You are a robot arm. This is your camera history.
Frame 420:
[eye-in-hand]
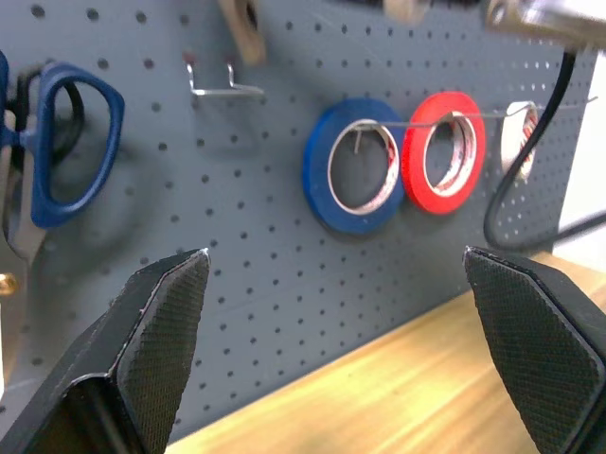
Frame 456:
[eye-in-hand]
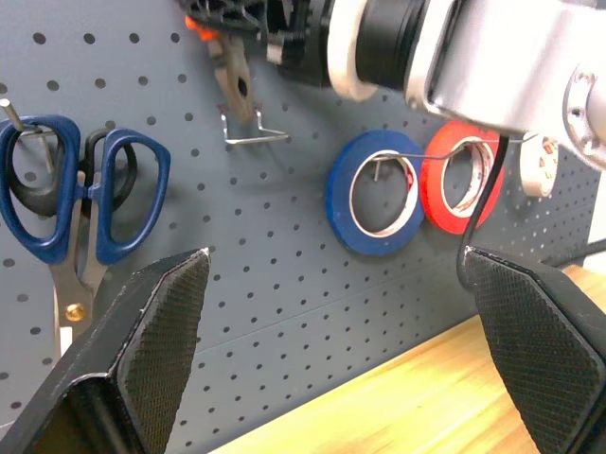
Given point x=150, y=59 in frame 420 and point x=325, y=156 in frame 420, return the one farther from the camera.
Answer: point x=325, y=156 in frame 420
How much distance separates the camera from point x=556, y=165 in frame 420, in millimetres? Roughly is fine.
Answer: 541
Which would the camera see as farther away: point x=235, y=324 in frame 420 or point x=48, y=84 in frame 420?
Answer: point x=235, y=324 in frame 420
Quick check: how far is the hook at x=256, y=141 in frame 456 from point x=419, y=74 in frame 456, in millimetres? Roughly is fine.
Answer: 139
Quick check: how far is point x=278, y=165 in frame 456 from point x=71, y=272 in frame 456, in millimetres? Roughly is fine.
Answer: 158
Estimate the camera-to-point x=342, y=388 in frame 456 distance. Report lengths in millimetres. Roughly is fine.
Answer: 387
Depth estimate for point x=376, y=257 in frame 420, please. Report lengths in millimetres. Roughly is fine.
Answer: 383
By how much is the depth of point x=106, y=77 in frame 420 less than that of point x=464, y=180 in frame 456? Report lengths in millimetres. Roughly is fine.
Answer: 177
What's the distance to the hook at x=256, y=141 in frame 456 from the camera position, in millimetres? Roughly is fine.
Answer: 262
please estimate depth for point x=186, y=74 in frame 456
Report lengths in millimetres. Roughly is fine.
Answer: 240
